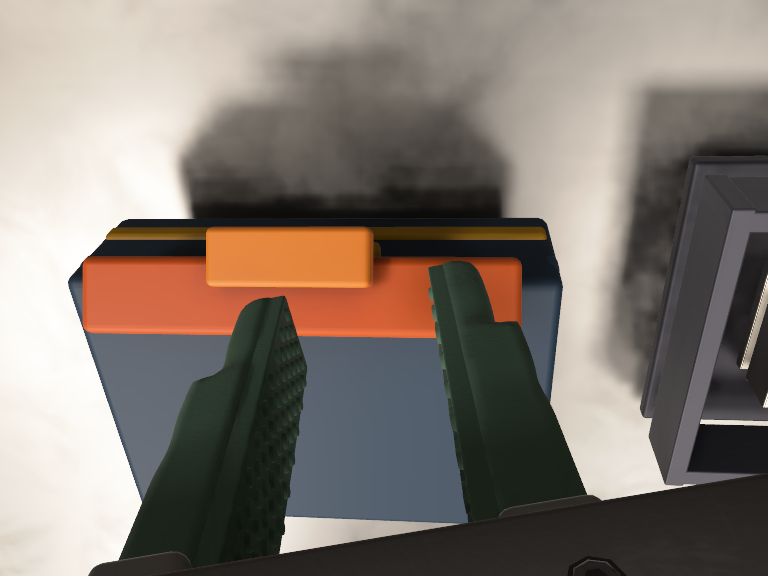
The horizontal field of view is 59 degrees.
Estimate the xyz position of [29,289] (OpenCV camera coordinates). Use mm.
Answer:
(-173, 1, 331)

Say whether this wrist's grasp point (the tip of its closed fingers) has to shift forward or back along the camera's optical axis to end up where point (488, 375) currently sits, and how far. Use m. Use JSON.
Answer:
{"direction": "back", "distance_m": 0.047}

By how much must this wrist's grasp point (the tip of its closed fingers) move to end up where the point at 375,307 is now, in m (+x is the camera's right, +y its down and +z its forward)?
(0.002, -0.001, 0.056)

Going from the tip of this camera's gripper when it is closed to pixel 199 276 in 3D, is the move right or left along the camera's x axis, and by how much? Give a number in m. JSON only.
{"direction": "left", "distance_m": 0.054}

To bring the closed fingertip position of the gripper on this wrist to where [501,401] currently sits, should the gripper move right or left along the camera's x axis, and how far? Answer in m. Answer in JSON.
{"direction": "right", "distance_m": 0.021}

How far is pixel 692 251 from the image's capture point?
25.9cm

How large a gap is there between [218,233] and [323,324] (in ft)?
0.137

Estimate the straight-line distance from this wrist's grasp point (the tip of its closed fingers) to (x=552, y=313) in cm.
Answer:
9.3

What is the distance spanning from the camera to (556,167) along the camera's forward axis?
0.275m

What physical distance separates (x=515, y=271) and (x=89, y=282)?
0.134 metres

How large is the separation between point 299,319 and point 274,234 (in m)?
0.028

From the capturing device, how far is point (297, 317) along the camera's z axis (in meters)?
0.211

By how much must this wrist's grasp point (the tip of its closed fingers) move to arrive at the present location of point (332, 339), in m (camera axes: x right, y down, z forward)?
(-0.014, 0.011, 0.084)

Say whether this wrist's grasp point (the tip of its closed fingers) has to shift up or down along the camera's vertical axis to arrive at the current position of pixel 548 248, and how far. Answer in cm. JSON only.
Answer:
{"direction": "up", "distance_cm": 2.1}

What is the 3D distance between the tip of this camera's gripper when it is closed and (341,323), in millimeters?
58

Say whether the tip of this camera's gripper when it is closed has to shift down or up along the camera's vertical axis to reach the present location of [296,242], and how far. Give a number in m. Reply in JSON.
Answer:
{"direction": "up", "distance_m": 0.020}

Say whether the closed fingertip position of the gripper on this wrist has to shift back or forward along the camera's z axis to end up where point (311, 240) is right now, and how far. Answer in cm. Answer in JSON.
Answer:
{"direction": "forward", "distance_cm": 4.7}

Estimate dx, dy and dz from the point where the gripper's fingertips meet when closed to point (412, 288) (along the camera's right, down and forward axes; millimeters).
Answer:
(13, -7, 54)

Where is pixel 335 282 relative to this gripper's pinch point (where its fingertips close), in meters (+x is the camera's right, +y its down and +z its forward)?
(-0.010, -0.008, 0.047)

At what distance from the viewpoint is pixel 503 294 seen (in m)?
0.204
